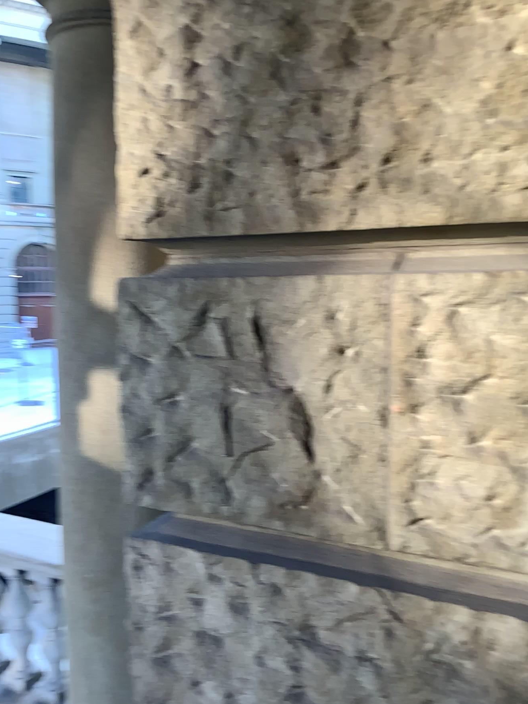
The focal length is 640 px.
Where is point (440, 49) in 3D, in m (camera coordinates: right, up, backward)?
(0.25, 0.44, -0.92)

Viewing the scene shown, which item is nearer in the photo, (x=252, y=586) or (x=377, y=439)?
(x=377, y=439)

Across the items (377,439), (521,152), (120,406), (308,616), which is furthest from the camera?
(120,406)

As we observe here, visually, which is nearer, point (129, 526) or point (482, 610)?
point (482, 610)

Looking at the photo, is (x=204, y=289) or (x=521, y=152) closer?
(x=521, y=152)

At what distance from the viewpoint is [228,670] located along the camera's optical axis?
1.19 metres

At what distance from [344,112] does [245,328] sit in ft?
1.26

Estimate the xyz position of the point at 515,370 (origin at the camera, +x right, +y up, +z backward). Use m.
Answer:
(0.36, -0.03, -0.91)

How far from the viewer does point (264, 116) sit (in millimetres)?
1045

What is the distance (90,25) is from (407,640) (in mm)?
1614

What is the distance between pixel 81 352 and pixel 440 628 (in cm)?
119

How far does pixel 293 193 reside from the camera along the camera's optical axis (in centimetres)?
104

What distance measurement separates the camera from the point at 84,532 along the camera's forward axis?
5.95 feet

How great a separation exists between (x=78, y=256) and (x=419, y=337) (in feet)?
3.66

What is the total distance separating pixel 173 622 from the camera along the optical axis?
4.04 feet

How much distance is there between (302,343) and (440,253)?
0.26m

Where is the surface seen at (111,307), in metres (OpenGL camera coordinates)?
(-0.41, 0.12, -1.70)

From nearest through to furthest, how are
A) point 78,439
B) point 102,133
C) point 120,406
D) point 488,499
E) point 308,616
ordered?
1. point 488,499
2. point 308,616
3. point 120,406
4. point 102,133
5. point 78,439

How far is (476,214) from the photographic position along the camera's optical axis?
0.91 metres

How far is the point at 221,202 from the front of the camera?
1.10 m

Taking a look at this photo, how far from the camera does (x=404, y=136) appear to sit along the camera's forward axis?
95 centimetres

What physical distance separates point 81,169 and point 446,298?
3.85ft

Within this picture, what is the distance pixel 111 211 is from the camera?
1687mm
